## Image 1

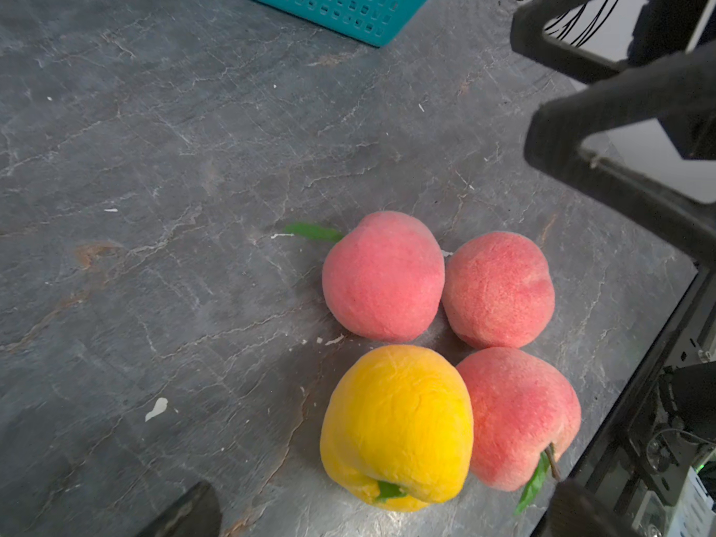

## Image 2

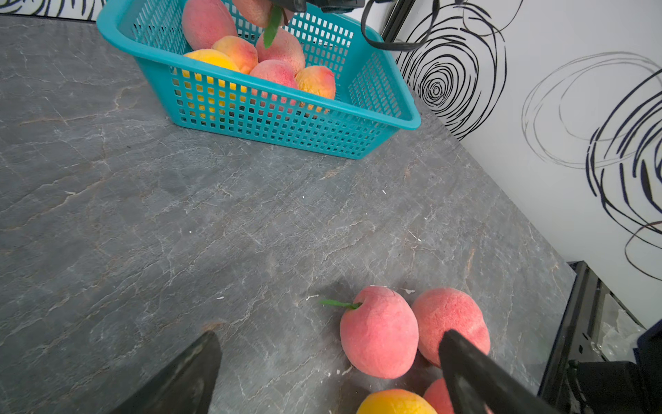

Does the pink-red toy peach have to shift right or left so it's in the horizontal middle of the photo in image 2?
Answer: right
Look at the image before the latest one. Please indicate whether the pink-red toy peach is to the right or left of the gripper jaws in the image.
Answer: right
